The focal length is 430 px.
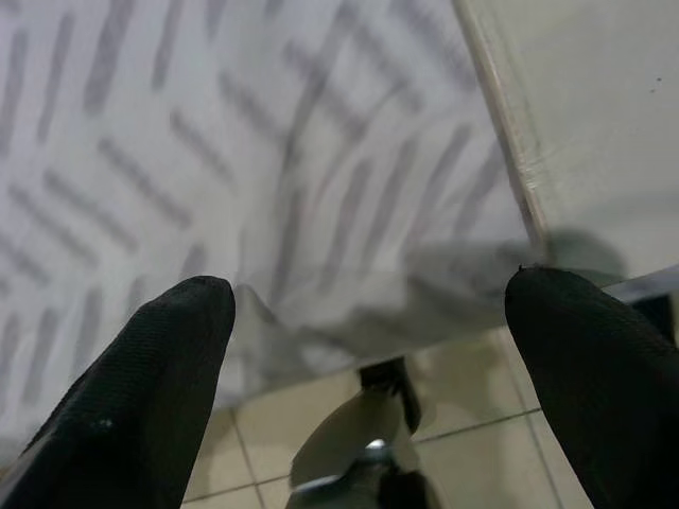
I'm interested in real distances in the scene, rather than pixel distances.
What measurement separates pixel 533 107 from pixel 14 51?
13.2 centimetres

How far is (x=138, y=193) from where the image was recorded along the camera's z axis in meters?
0.12

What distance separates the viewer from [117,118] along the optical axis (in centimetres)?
11.4

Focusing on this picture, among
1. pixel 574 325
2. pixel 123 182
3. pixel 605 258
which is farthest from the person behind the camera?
pixel 123 182

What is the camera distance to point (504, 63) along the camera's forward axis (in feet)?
0.31

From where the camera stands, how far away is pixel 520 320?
95 millimetres

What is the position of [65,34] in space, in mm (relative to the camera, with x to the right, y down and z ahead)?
(-72, -57, 110)

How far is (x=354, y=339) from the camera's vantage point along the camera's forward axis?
0.372 feet

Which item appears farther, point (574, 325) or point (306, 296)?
point (306, 296)

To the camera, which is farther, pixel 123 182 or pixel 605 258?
pixel 123 182

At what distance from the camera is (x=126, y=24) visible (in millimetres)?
106

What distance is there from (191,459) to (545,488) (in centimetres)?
69.7

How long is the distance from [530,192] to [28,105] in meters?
0.13

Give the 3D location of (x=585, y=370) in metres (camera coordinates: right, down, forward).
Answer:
(0.040, 0.019, 0.071)

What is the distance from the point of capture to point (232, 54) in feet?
0.34

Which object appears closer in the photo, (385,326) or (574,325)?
(574,325)

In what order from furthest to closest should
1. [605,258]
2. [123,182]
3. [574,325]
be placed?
[123,182] > [605,258] > [574,325]

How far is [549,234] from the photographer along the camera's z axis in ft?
0.32

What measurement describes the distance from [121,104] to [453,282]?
3.86 inches

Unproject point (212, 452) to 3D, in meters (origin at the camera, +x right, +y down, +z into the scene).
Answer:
(-0.224, 0.339, 0.730)

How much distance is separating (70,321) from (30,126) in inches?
2.22

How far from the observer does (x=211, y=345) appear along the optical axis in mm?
87
